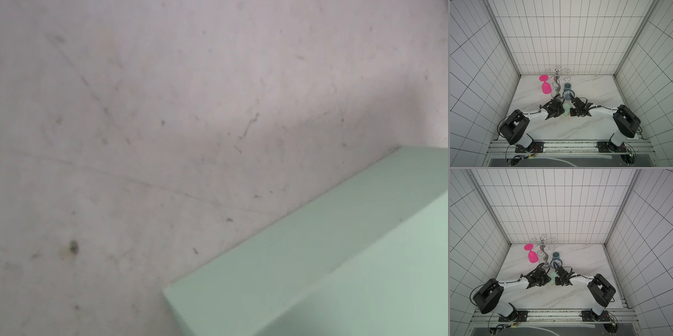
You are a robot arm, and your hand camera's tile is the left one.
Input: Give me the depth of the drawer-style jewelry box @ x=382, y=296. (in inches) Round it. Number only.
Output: 3
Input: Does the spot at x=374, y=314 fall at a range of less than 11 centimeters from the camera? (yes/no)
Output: yes
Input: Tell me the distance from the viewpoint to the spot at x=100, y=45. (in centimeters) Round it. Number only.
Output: 8
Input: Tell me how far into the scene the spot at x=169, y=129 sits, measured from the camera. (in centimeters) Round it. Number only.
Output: 9
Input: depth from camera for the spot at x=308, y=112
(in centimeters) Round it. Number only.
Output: 10
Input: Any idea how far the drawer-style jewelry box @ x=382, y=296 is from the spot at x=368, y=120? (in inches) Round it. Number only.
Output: 2
